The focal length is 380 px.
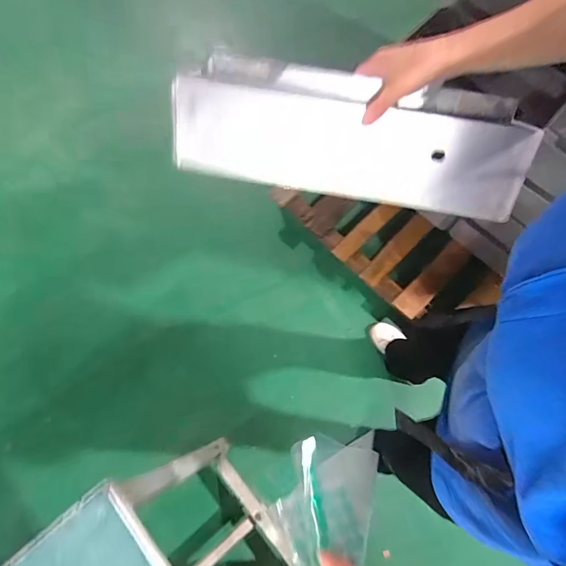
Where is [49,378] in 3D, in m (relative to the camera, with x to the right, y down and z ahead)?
(-0.834, 0.339, 1.352)

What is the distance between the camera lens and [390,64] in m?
0.43

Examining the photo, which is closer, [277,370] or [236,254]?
[277,370]

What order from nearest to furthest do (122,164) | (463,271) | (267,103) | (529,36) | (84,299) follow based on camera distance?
(529,36)
(267,103)
(463,271)
(84,299)
(122,164)

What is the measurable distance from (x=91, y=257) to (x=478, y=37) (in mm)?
1271

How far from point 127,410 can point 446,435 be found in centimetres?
112.0

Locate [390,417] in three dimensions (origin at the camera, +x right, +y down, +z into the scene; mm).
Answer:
(341, 427, 1203)

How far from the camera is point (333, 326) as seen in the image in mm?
1300

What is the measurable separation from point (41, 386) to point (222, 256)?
787 millimetres

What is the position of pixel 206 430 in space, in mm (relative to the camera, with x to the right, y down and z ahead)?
(-238, 462, 1184)

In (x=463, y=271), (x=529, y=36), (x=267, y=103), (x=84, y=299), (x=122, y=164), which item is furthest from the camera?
(x=122, y=164)

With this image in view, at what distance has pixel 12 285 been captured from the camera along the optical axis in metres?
1.39

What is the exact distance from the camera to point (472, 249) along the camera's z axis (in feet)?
3.98

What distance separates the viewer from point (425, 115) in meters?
0.45

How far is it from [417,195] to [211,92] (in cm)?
28.9

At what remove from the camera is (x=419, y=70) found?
41.2 cm

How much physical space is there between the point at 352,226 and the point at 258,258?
0.36 metres

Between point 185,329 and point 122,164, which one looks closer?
point 185,329

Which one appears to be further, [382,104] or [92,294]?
[92,294]

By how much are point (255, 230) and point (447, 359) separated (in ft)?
2.58

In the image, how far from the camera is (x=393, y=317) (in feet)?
4.20

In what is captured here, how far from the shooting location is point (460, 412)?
17.61 inches

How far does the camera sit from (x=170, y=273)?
4.581ft
